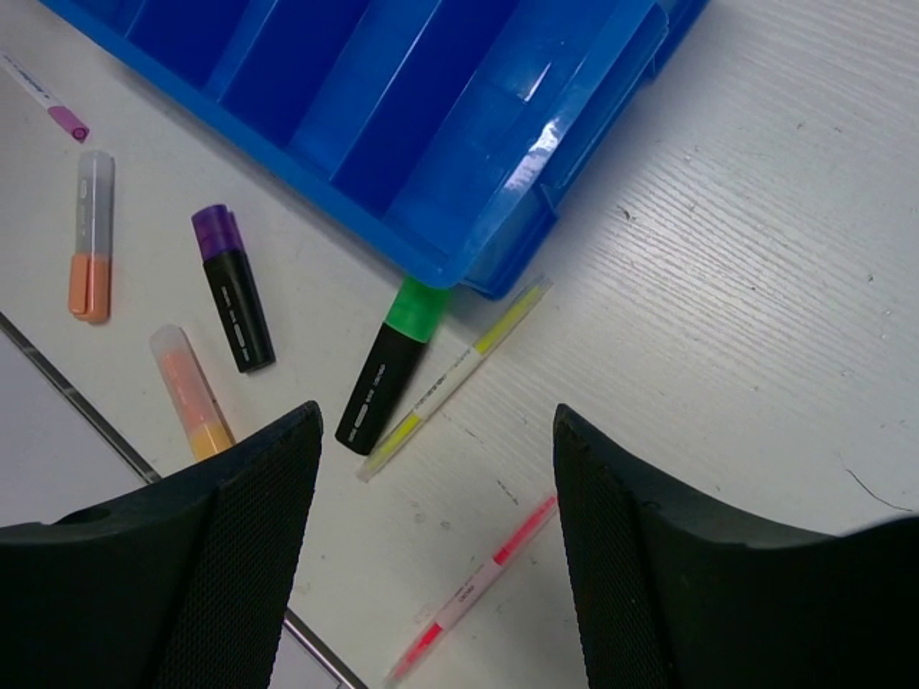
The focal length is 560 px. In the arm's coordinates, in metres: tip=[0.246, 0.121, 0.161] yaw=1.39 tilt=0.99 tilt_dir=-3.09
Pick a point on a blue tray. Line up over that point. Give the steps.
Blue tray: at (438, 122)
Going straight down, the gripper lands at: (542, 403)
Offset right in the image ≈ -0.053 m
Offset up in the image ≈ 0.151 m
Image right, in the arm's axes = (cos(yaw), sin(yaw)) = (cos(1.39), sin(1.39)) = (0.180, 0.984)
Image up, in the arm's axes = (-sin(yaw), cos(yaw)) = (-0.984, 0.180)
Move = offset right × image right + offset up × image up = -0.053 × (0.180, 0.984) + 0.151 × (-0.984, 0.180) = (-0.158, -0.025) m
Goal = tip + move = (0.246, 0.121) + (-0.158, -0.025) = (0.088, 0.096) m
Distance to move = √((-0.158)² + (-0.025)²) = 0.160 m
Already lined up (within 0.02 m)? 0.160 ≥ 0.02, so no
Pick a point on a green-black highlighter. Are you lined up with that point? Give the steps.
Green-black highlighter: at (420, 305)
Going straight down, the gripper lands at: (542, 403)
Offset right in the image ≈ -0.062 m
Offset up in the image ≈ 0.052 m
Image right, in the arm's axes = (cos(yaw), sin(yaw)) = (cos(1.39), sin(1.39)) = (0.180, 0.984)
Image up, in the arm's axes = (-sin(yaw), cos(yaw)) = (-0.984, 0.180)
Move = offset right × image right + offset up × image up = -0.062 × (0.180, 0.984) + 0.052 × (-0.984, 0.180) = (-0.062, -0.052) m
Goal = tip + move = (0.246, 0.121) + (-0.062, -0.052) = (0.184, 0.069) m
Distance to move = √((-0.062)² + (-0.052)²) = 0.081 m
Lined up (within 0.02 m)? 0.081 ≥ 0.02, so no
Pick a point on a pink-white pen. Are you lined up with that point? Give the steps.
Pink-white pen: at (486, 574)
Going straight down, the gripper lands at: (542, 403)
Offset right in the image ≈ -0.031 m
Offset up in the image ≈ -0.091 m
Image right, in the arm's axes = (cos(yaw), sin(yaw)) = (cos(1.39), sin(1.39)) = (0.180, 0.984)
Image up, in the arm's axes = (-sin(yaw), cos(yaw)) = (-0.984, 0.180)
Move = offset right × image right + offset up × image up = -0.031 × (0.180, 0.984) + (-0.091) × (-0.984, 0.180) = (0.084, -0.047) m
Goal = tip + move = (0.246, 0.121) + (0.084, -0.047) = (0.330, 0.074) m
Distance to move = √(0.084² + (-0.047)²) = 0.096 m
Lined up (within 0.02 m)? 0.096 ≥ 0.02, so no
